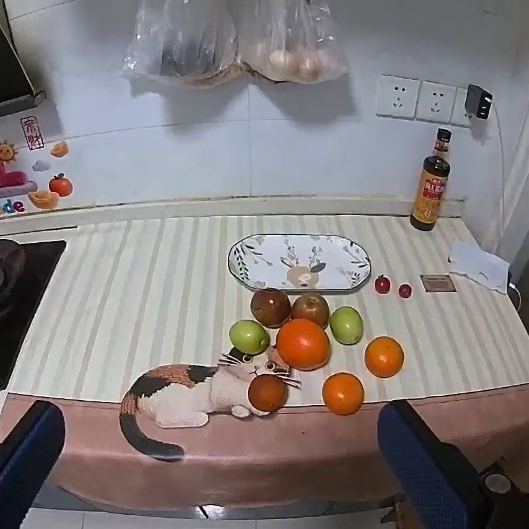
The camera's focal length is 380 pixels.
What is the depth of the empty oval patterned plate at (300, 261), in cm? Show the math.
True size ~ 28.0 cm
Edge pixels: (226, 262), (371, 264)
Size in pixels = sqrt((371 - 226)**2 + (264 - 262)**2) = 145 px
Distance = focal length * true size / size in pixels = 380 * 28.0 / 145 = 73.4 cm
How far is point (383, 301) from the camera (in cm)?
65.4
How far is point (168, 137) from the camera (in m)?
0.729
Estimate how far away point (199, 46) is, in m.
0.502
